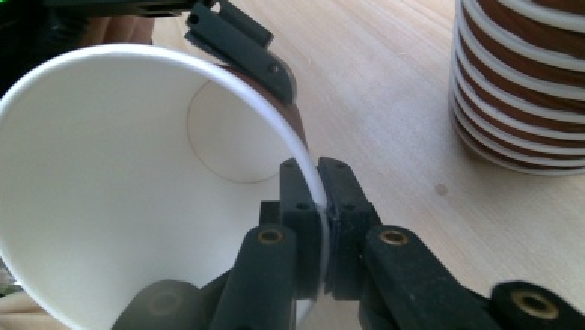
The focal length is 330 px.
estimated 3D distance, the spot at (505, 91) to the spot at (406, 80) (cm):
8.8
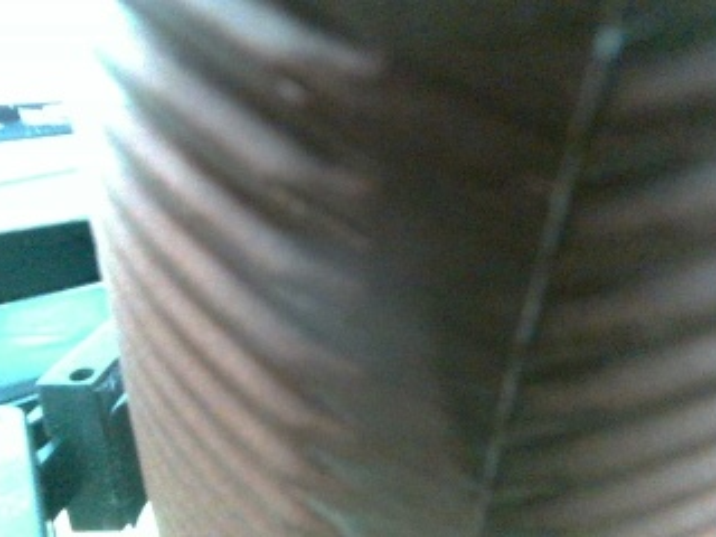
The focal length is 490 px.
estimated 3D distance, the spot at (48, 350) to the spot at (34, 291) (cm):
19.7
